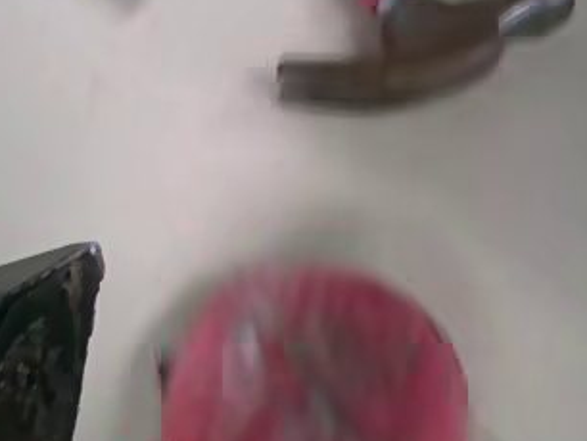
Is the point at (440, 234) farther from the camera than the point at (177, 418)?
Answer: Yep
How far away from the viewer does the point at (367, 244) sit? Use centimeters. Number only.
Answer: 16.3
What's the distance from my viewpoint to the point at (438, 231)? Use centimeters. Number only.
Answer: 16.5
The point at (350, 160) — depth? Use centimeters. Number only.
Answer: 17.1
If I'm looking through this camera, how far away is the point at (409, 296)? Use centimeters. Number only.
Answer: 15.8
Find the distance between the point at (208, 217) and the camera. Use centimeters. Number only.
Answer: 16.3
